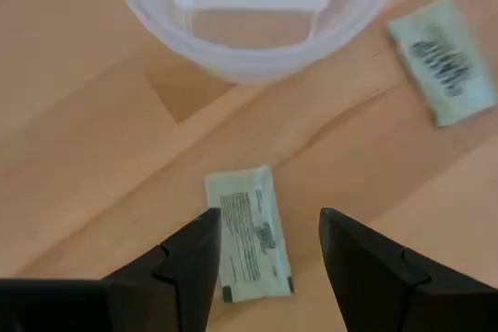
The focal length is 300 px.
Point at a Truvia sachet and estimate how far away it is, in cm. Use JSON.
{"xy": [439, 51], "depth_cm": 15.4}
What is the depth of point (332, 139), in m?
0.150
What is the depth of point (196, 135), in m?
0.152
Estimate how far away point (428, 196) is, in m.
0.146
